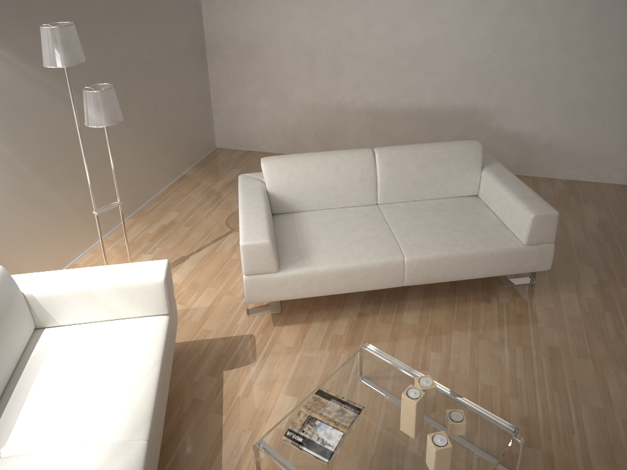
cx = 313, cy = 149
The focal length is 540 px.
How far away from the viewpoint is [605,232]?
3.84 m

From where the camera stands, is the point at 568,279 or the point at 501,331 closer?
the point at 501,331

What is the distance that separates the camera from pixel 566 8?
13.7 feet

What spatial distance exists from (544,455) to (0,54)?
131 inches

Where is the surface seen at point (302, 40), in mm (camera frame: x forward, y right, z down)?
(4894, -103, -997)

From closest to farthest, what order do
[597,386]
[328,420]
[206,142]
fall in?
[328,420], [597,386], [206,142]

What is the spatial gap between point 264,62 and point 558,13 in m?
2.55

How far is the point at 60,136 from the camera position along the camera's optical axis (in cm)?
347

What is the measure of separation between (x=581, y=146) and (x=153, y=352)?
379cm

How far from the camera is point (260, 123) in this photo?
5.34m

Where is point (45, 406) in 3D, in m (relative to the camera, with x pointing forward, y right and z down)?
(2.04, -1.02, 0.98)

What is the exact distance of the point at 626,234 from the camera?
3.80 m

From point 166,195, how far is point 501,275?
2801mm

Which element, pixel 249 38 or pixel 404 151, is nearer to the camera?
pixel 404 151

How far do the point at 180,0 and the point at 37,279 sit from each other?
2.91 meters

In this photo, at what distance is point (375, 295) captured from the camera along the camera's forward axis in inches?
128

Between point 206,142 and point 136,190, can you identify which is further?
point 206,142

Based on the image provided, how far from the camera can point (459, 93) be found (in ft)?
15.3

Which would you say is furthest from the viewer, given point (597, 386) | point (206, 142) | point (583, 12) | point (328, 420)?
point (206, 142)

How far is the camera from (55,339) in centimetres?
239

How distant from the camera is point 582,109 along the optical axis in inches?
173

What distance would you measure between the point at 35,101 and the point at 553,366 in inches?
128

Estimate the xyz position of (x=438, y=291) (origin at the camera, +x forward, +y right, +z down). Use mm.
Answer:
(3266, 759, 867)
